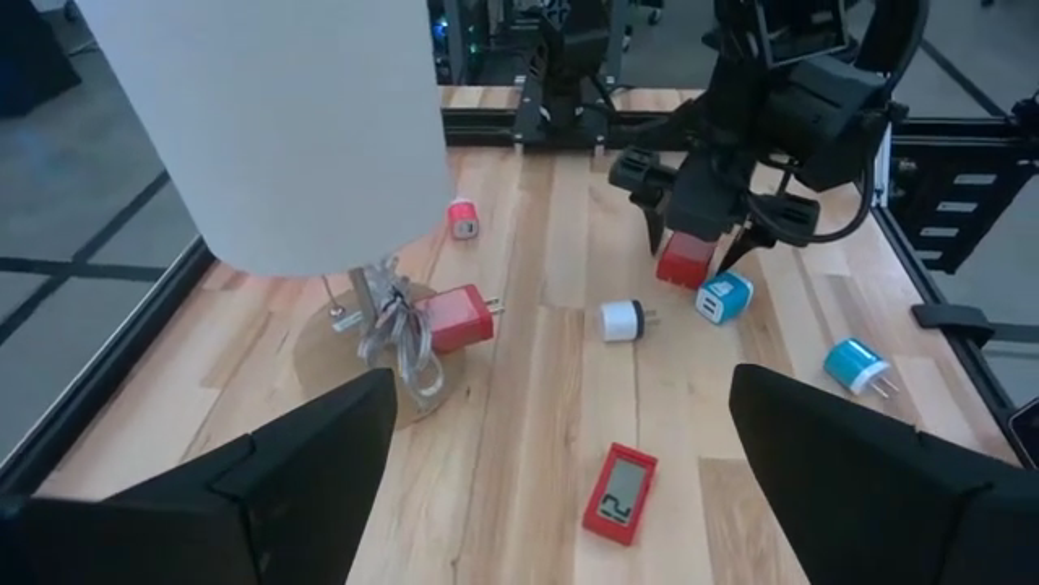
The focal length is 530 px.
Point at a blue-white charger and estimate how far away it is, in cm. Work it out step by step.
Location: (723, 296)
Edge pixels: (704, 316), (743, 277)
Span in pixels = √((743 − 704)² + (316 − 277)²) = 55 px
Actual span ≈ 4.9 cm
Distance from the camera = focal length × actual span / span in pixels = 530 × 4.9 / 55 = 47.2 cm
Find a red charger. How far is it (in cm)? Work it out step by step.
Location: (682, 257)
Edge pixels: (662, 251), (708, 267)
Span in pixels = √((708 − 662)² + (267 − 251)²) = 49 px
Actual span ≈ 4.6 cm
Distance from the camera = focal length × actual span / span in pixels = 530 × 4.6 / 49 = 49.8 cm
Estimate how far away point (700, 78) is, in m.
2.940
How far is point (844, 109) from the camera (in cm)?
33.8
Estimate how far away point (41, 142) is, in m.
2.653
